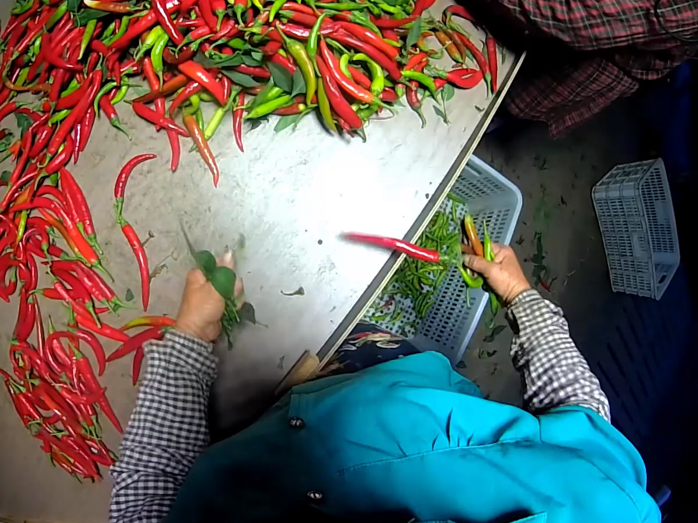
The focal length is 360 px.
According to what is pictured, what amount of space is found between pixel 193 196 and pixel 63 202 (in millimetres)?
247

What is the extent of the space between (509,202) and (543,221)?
1.753 feet

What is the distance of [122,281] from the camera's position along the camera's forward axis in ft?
1.673

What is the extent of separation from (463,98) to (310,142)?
28.6cm

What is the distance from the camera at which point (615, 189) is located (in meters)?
1.358

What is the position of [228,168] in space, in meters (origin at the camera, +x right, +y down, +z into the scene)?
(-0.186, -0.146, 0.528)

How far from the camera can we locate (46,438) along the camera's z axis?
18.31 inches

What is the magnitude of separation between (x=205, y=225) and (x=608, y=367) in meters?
2.339

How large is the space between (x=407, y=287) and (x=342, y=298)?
0.767m

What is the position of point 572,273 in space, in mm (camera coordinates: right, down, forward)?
(1113, 70, 1528)

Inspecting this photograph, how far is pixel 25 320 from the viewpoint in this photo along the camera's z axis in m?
0.455

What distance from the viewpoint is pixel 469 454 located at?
21.3 centimetres

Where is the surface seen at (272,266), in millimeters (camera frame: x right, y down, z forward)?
(-119, 8, 550)

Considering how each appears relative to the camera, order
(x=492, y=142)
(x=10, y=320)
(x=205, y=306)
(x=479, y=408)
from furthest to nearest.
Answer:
(x=492, y=142) → (x=10, y=320) → (x=205, y=306) → (x=479, y=408)

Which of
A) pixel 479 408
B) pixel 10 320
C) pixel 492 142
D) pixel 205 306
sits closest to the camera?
pixel 479 408

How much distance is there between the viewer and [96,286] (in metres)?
0.486

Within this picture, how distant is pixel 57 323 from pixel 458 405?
2.139 ft

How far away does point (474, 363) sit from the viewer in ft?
4.650

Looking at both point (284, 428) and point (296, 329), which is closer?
point (284, 428)

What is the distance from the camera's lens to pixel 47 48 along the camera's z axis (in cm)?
37.7

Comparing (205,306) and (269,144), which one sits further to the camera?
(269,144)

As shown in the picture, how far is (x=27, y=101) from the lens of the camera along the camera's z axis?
0.447 metres
